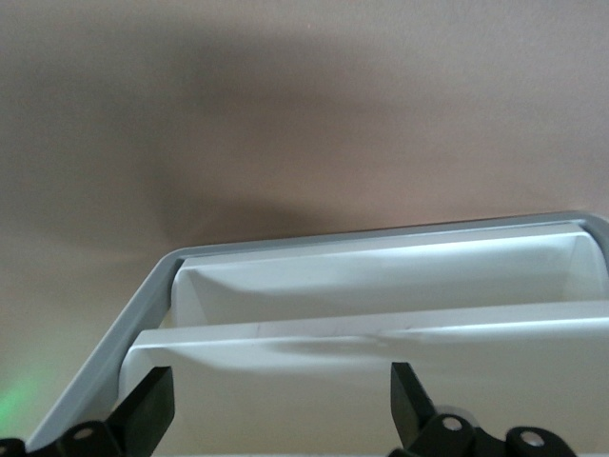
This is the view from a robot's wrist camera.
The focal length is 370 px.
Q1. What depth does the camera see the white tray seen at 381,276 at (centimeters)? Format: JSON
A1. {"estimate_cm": 23.5}

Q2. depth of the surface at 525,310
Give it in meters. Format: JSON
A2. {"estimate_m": 0.166}

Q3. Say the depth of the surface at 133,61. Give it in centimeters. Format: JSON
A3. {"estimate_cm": 19.8}

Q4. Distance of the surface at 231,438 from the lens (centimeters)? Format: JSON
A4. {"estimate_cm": 21.9}

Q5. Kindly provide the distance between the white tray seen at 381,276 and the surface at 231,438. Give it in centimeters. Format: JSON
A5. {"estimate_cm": 13.3}

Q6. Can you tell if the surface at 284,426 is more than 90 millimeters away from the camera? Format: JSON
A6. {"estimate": true}

